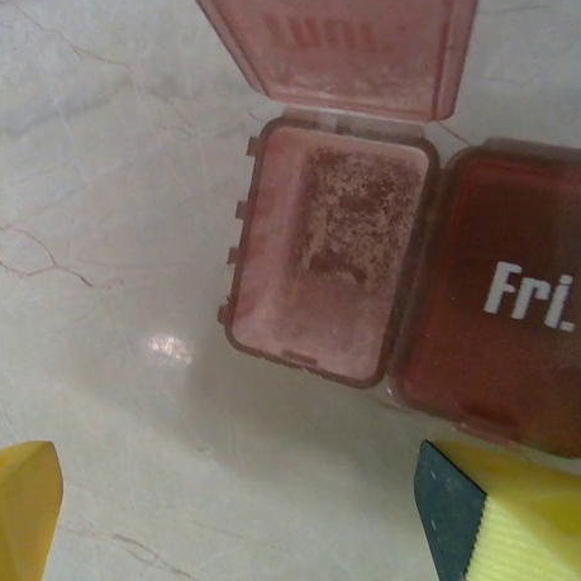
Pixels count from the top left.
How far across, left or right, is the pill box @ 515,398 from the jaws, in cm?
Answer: Right 4.7 cm
